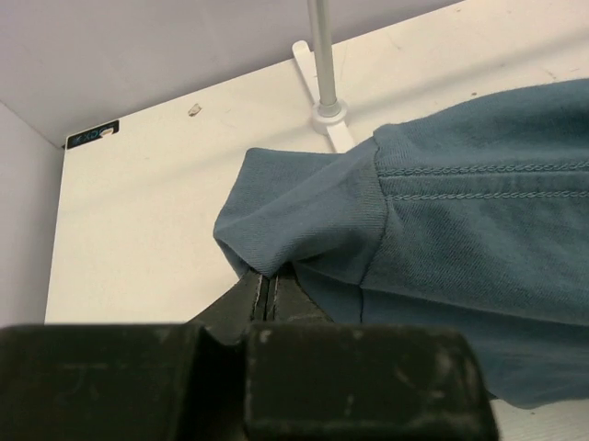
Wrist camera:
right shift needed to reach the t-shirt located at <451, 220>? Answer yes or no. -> yes
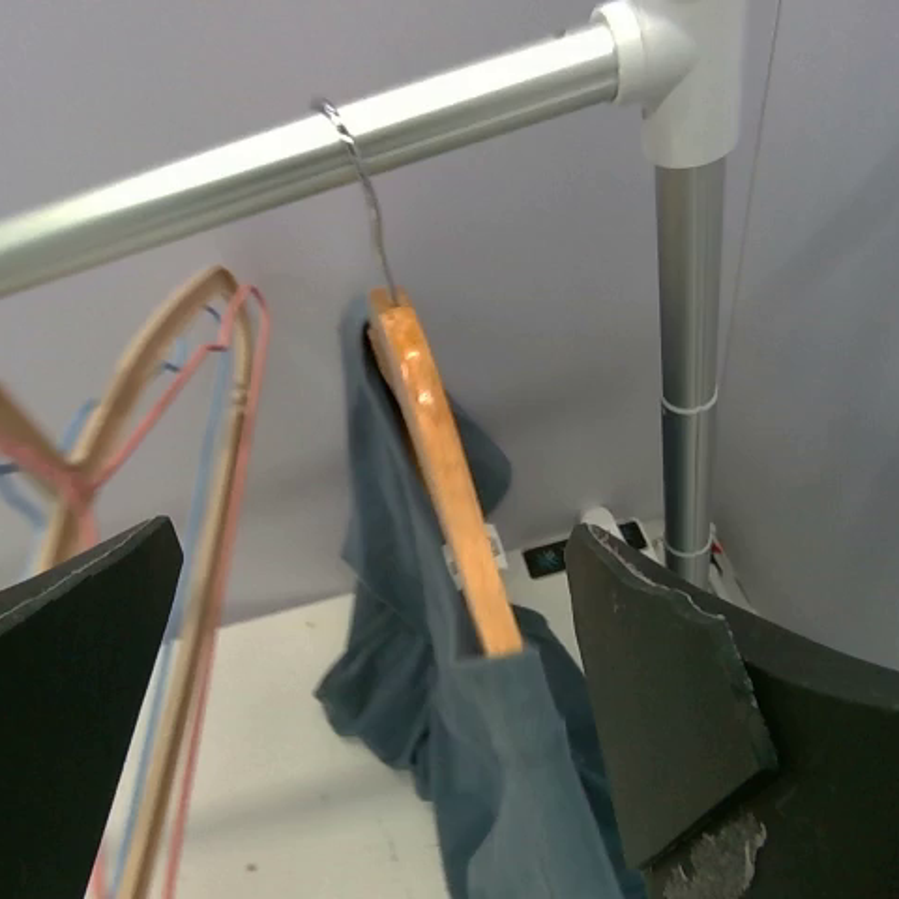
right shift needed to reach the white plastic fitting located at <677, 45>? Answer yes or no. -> yes
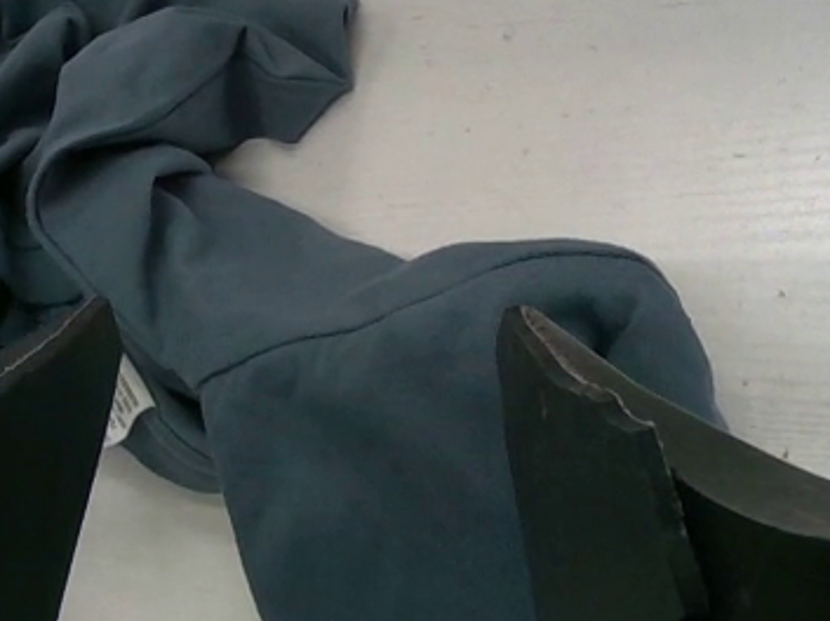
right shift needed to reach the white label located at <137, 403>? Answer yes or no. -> no
